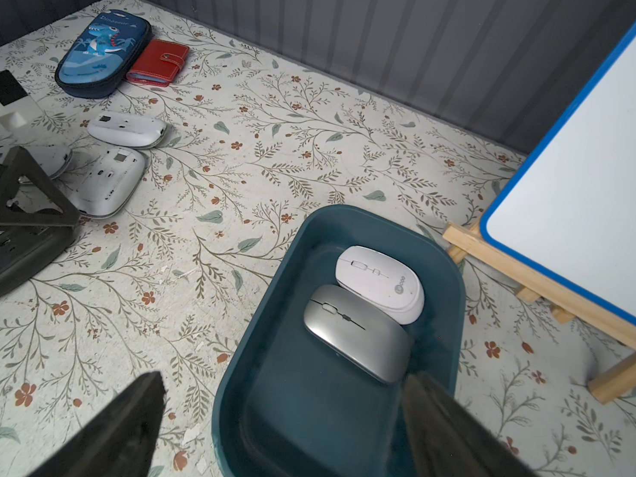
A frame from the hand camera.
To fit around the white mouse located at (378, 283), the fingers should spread 5.3 cm.
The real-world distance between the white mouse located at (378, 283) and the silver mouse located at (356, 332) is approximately 5.3 cm.
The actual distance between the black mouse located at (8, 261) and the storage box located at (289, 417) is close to 32.5 cm.
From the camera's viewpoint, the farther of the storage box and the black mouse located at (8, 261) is the black mouse.
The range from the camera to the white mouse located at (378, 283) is 30.0 cm.
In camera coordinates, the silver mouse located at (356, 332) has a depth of 27.8 cm.
